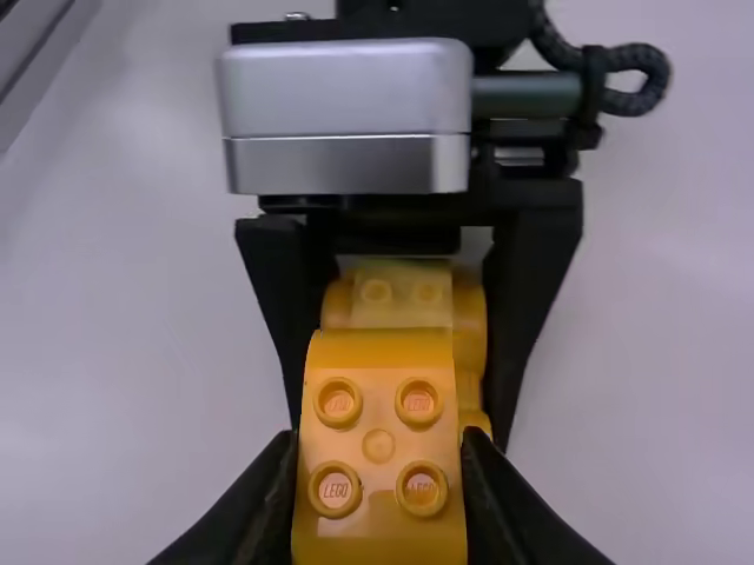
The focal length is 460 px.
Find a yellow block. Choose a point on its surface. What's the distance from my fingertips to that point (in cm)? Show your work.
Where the fingertips would meet: pixel (381, 457), depth ~ 9.5 cm
Yellow block: pixel (378, 493), depth ~ 8.4 cm
Ahead = object depth - fingertip depth = 8.4 - 9.5 = -1.1 cm
Right of the fingertips ~ -0.1 cm
Down from the fingertips ~ 0.3 cm
Total distance = sqrt(ahead**2 + right**2 + down**2) = sqrt((-1.1)**2 + (-0.1)**2 + 0.3**2) = 1.1 cm
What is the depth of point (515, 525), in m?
0.06
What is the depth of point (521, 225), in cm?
12.4
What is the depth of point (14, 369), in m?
0.19
